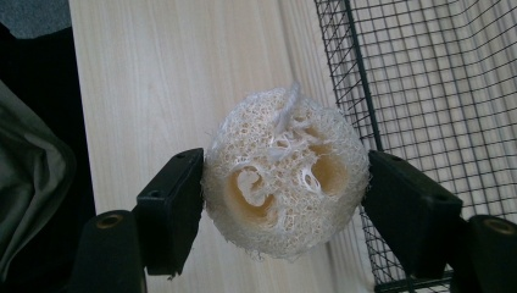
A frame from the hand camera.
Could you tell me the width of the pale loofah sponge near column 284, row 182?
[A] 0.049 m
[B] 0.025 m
[A]

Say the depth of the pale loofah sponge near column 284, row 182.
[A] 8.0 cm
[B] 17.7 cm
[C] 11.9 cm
[A]

